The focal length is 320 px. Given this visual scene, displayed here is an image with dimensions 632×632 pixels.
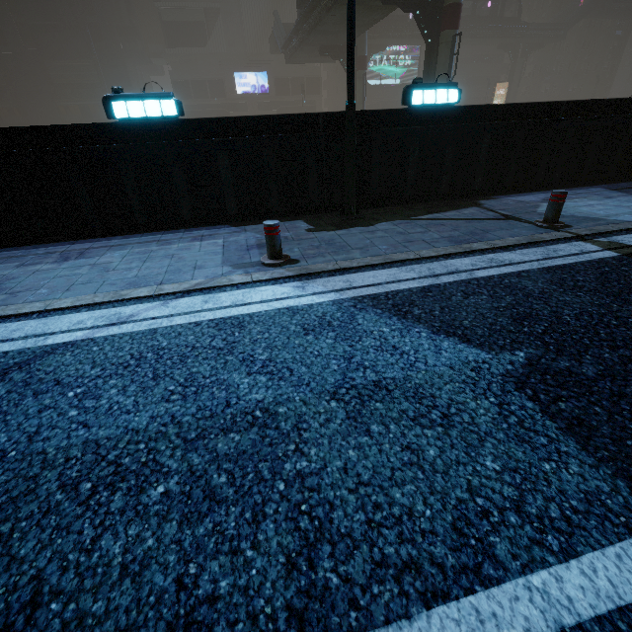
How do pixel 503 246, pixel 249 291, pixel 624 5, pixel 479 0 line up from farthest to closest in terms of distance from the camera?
pixel 624 5, pixel 479 0, pixel 503 246, pixel 249 291

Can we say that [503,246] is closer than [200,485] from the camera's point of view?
No

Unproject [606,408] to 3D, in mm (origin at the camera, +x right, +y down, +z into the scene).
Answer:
(2002, 636, 2176)

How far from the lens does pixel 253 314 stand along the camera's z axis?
3.51m

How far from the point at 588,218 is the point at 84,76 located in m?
65.0

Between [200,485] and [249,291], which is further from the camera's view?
[249,291]

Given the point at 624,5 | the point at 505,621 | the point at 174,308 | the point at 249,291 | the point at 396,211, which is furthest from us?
the point at 624,5

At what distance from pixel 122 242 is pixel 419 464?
6545mm

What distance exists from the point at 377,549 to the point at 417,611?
261mm

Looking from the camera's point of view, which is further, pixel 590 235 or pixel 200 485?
pixel 590 235

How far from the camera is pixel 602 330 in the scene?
295 cm

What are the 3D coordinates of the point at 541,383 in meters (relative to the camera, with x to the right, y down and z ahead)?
(1.72, 0.51, 2.40)

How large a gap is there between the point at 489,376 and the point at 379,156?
6033mm

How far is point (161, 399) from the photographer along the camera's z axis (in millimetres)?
2453

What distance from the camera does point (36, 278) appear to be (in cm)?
473

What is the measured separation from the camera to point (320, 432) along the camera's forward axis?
2121 millimetres

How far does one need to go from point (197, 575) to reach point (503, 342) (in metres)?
2.82

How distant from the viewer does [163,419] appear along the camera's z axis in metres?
2.28

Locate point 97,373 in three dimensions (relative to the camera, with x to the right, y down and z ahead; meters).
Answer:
(-1.91, 0.50, 2.76)

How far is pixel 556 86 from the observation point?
59219 millimetres

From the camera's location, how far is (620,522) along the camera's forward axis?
1569mm

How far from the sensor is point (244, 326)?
3.31 meters

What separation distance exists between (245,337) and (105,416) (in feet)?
4.22
